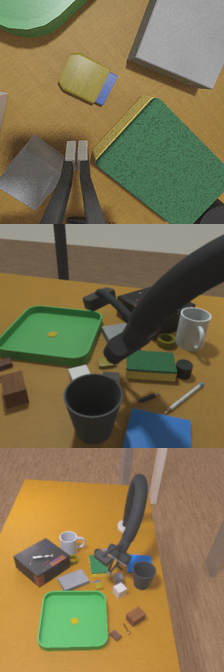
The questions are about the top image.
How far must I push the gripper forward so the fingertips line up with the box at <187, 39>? About 59 millimeters
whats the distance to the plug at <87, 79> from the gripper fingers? About 53 millimeters
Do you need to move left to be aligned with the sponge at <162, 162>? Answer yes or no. No
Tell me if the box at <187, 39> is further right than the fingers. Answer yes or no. Yes
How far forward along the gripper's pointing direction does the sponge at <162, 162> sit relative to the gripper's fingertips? About 5 millimeters
